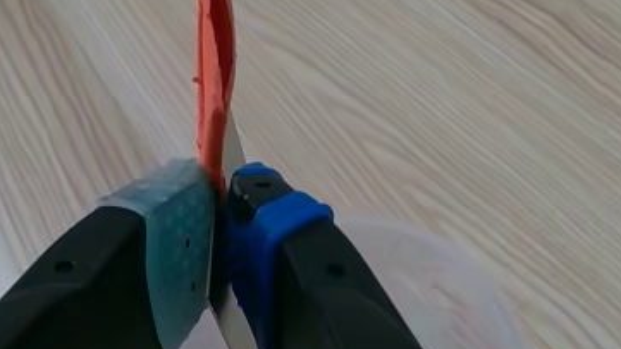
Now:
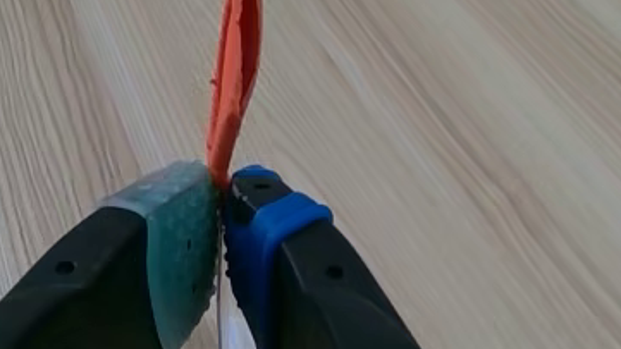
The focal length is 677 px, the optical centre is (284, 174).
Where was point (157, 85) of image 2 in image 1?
[125, 15]
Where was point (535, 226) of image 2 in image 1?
[598, 41]
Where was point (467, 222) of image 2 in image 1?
[509, 60]
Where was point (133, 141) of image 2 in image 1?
[109, 81]
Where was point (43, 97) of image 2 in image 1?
[10, 63]
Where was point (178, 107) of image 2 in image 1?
[150, 31]
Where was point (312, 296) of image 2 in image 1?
on the gripper
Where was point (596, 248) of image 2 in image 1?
out of view
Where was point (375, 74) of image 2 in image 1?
out of view
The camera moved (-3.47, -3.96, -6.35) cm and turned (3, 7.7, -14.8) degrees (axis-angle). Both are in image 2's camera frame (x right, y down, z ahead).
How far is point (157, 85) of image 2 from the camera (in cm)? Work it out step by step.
Match in image 1: (125, 15)
Lens distortion: small
Corrected for the turn = (125, 15) rotated by (-3, -7.7, 14.8) degrees = (72, -1)
Parallax in y = -1 − 85 = -86 px
Pixels from centre = -1 − 174 = -175 px
Depth = (focal length × move down − pixels from centre × move ahead) / parallax = (677 × (-3.96) − (-175) × (-6.35)) / (-86) = (-2680.92 − 1111.25) / (-86) = -3792.17 / (-86) = 44.1 cm
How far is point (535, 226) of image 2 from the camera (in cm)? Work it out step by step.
Match in image 1: (598, 41)
Lens distortion: small
Corrected for the turn = (598, 41) rotated by (-3, -7.7, 14.8) degrees = (510, 151)
Parallax in y = 151 − 226 = -75 px
Pixels from centre = 151 − 174 = -23 px
Depth = (focal length × move down − pixels from centre × move ahead) / parallax = (677 × (-3.96) − (-23) × (-6.35)) / (-75) = (-2680.92 − 146.05) / (-75) = -2826.97 / (-75) = 37.7 cm
